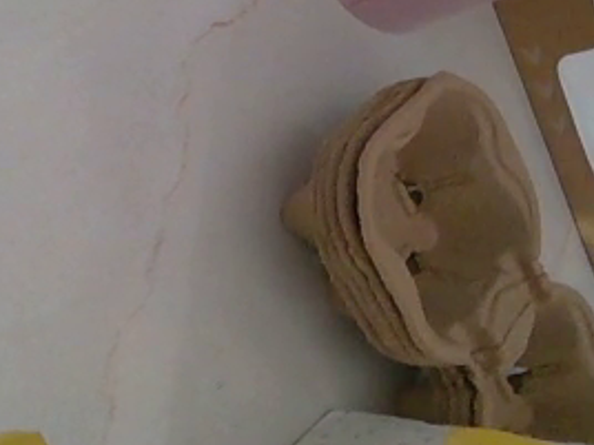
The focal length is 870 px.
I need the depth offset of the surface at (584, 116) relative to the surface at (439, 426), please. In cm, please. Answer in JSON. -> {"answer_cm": 16.5}
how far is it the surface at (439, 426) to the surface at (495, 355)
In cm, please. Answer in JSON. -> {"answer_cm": 4.4}
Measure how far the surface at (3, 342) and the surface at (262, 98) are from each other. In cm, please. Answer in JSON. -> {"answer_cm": 15.1}
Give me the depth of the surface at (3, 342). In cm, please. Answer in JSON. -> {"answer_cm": 28.6}
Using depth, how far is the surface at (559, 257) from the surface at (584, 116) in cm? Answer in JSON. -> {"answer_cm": 8.2}
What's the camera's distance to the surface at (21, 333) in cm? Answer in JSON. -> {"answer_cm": 29.0}
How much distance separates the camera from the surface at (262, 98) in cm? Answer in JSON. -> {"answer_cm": 37.2}
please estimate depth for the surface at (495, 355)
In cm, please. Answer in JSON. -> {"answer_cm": 36.4}
